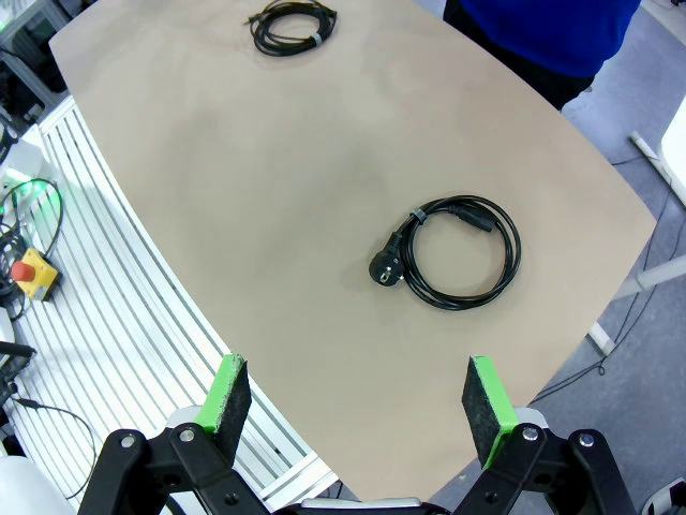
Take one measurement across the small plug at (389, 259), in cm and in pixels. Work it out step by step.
Physical size ≈ 3.3 cm
Edge pixels: (372, 259), (401, 259)
Size in pixels = 401 - 372 = 29 px
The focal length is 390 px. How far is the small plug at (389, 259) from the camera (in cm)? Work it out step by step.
Distance = focal length · physical size / size in pixels = 390 · 3.3 / 29 = 44.4 cm
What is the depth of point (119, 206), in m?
0.669
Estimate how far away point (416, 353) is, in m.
0.444
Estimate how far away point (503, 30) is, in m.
0.601
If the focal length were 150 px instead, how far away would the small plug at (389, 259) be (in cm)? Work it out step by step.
Distance = focal length · physical size / size in pixels = 150 · 3.3 / 29 = 17.1 cm
